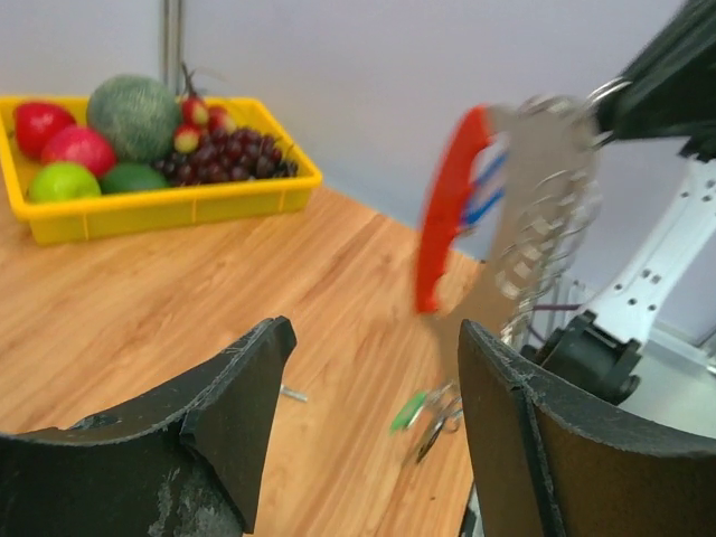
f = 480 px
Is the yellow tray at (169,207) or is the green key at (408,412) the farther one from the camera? That's the yellow tray.
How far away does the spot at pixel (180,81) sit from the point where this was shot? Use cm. Roughly 89.0 cm from the viewpoint.
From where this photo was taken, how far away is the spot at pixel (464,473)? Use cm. About 47.5 cm from the camera.
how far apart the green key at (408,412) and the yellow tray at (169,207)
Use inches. My estimate is 14.7 in.
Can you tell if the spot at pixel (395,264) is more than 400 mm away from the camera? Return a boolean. True
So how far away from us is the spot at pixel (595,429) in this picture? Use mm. I'd estimate 71 mm.
